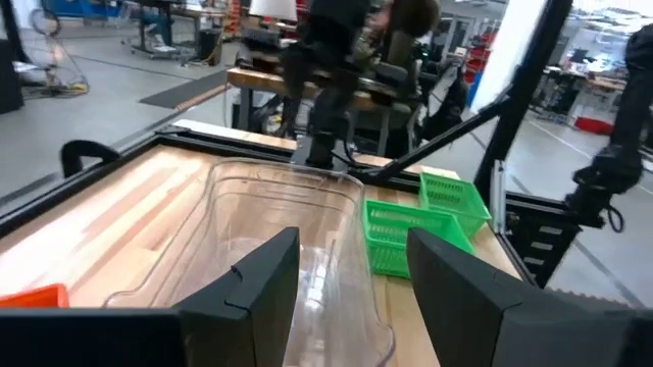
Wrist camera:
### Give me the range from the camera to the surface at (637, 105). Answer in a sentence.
Seen from the camera, the surface at (637, 105) lies at a depth of 24.4 inches.

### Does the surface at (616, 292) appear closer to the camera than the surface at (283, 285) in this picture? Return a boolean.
False

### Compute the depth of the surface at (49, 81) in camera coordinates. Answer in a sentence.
The surface at (49, 81) lies at roughly 131.4 inches from the camera.

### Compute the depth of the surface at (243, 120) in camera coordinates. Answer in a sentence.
The surface at (243, 120) has a depth from the camera of 76.1 inches.

